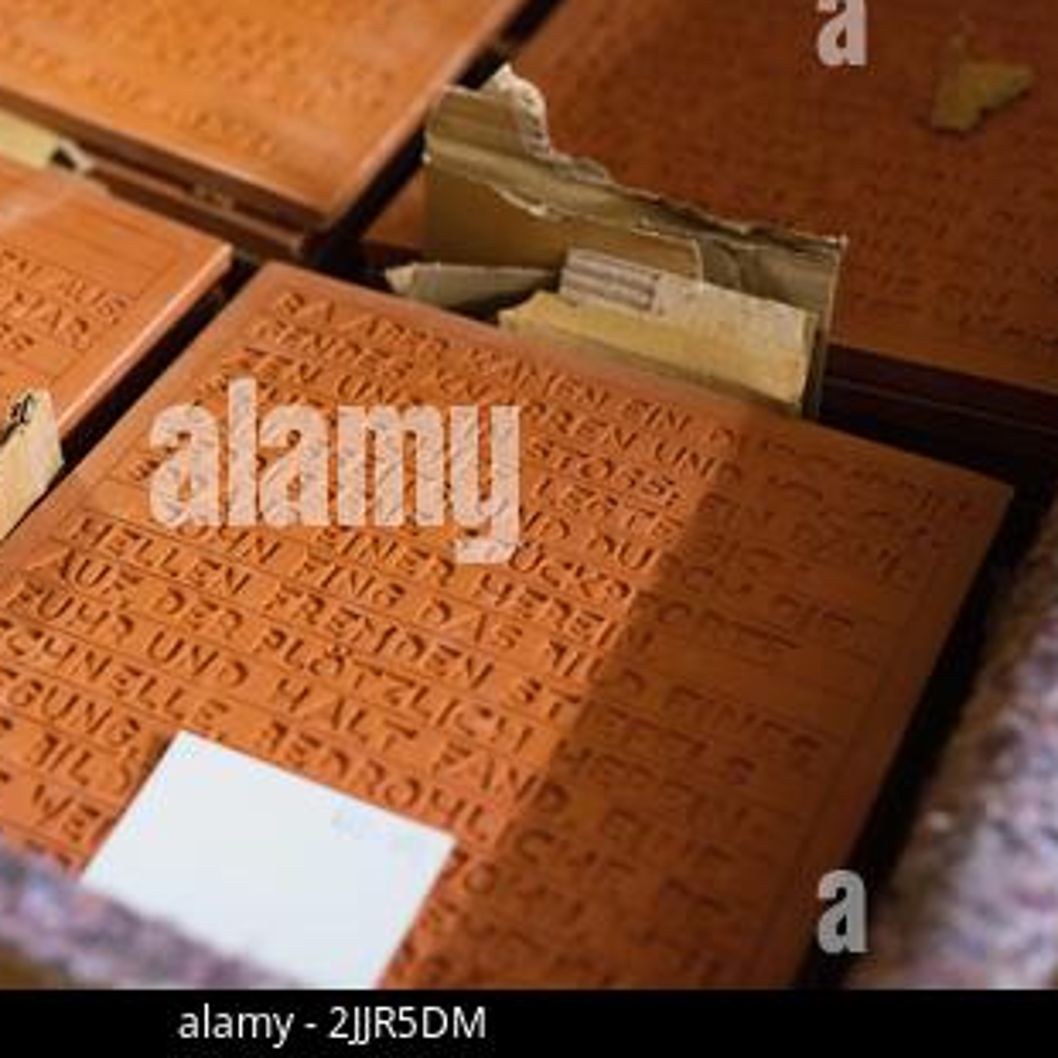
Input: Distance, the terracotta clay tablet @ (476, 677) to the torn cardboard flap @ (602, 216) (centimeters)? Use a full sentence.
Output: distance from the terracotta clay tablet @ (476, 677) to the torn cardboard flap @ (602, 216) is roughly 15.9 cm
Input: Distance, the spot at pixel (100, 588) to the white paper card @ (271, 865) (centimeters)? Use a full sentence.
Output: distance from the spot at pixel (100, 588) to the white paper card @ (271, 865) is roughly 9.8 cm
Input: Distance, the spot at pixel (776, 786) to the spot at pixel (622, 851) (centimeters)? Use a full sentence.
Output: distance from the spot at pixel (776, 786) to the spot at pixel (622, 851) is roughly 4.2 cm
Input: What is the distance between the camera and the torn cardboard flap @ (602, 216) (centimeters)? Use a full sentence.
Output: The camera is separated from the torn cardboard flap @ (602, 216) by 85.8 cm.
